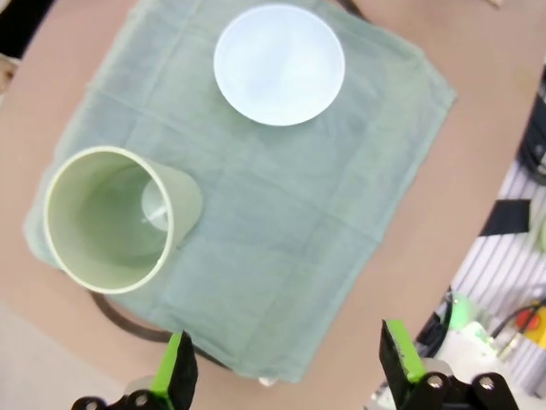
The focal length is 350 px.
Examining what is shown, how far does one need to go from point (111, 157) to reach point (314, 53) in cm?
19.3

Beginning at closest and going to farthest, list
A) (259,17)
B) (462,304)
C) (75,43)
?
(259,17), (75,43), (462,304)

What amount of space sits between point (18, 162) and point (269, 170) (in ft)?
0.991

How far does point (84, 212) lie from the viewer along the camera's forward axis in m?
0.234

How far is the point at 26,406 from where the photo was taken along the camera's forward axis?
1168mm

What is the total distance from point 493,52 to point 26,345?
1.784 meters

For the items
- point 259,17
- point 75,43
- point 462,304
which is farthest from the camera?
point 462,304

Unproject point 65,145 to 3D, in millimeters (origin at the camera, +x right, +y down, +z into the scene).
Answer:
(-228, -68, 331)

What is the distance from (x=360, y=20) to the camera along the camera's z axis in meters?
0.317

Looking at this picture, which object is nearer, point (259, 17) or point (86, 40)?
point (259, 17)

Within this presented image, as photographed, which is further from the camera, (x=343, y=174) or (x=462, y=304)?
(x=462, y=304)

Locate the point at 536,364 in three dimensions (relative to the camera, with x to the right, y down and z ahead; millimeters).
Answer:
(596, 348, 555)

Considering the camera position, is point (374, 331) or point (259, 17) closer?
point (259, 17)

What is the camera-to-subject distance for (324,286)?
362mm

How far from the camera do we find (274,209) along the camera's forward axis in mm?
349

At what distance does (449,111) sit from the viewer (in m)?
0.354

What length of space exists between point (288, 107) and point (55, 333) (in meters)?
0.381

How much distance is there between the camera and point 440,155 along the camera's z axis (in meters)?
0.358

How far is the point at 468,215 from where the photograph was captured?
0.365 meters

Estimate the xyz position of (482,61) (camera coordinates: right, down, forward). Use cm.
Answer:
(25.9, -18.0, 35.0)

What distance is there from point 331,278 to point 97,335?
0.282 metres

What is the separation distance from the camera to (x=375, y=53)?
1.083 ft

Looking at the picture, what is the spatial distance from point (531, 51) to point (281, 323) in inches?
19.20
